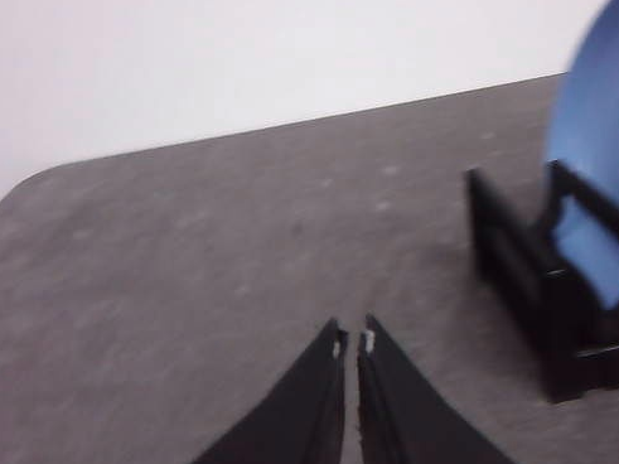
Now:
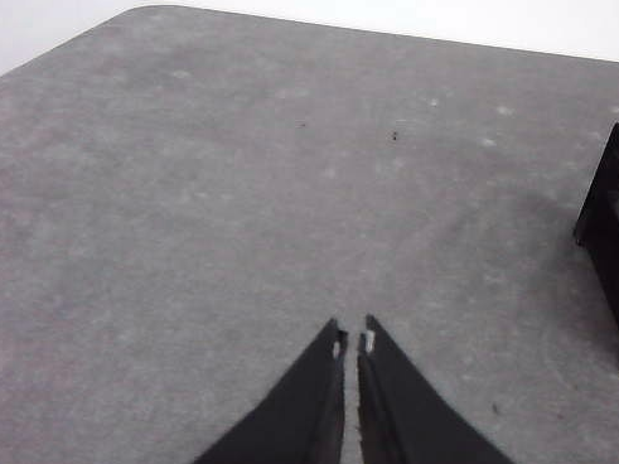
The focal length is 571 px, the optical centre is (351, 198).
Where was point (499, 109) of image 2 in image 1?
[385, 169]
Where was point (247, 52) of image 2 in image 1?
[141, 190]
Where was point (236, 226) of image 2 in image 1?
[163, 378]
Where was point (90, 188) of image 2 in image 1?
[11, 389]
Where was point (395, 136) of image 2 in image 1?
[298, 230]
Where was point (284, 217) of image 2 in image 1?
[208, 351]
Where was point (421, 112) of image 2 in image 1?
[317, 197]
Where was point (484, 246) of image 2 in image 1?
[400, 313]
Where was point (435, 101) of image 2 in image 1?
[327, 181]
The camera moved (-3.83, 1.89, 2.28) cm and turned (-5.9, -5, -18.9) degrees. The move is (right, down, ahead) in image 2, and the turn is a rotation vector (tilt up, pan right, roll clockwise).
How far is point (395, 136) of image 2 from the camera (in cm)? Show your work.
In image 1: (298, 230)
Lens distortion: small
With the camera's turn undone = (298, 230) rotated by (5.9, 5, 18.9) degrees = (349, 161)
Disparity in x = 349 - 395 = -46 px
Pixels from centre = 349 - 351 = -2 px
Depth = (focal length × move right - pixels from centre × move ahead) / disparity = (571 × (-3.83) - (-2) × 2.28) / (-46) = (-2186.93 - (-4.56)) / (-46) = -2182.37 / (-46) = 47.4 cm
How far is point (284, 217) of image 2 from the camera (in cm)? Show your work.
In image 1: (208, 351)
Lens distortion: small
With the camera's turn undone = (208, 351) rotated by (5.9, 5, 18.9) degrees = (231, 244)
Disparity in x = 231 - 284 = -53 px
Pixels from centre = 231 - 351 = -120 px
Depth = (focal length × move right - pixels from centre × move ahead) / disparity = (571 × (-3.83) - (-120) × 2.28) / (-53) = (-2186.93 - (-273.6)) / (-53) = -1913.33 / (-53) = 36.1 cm
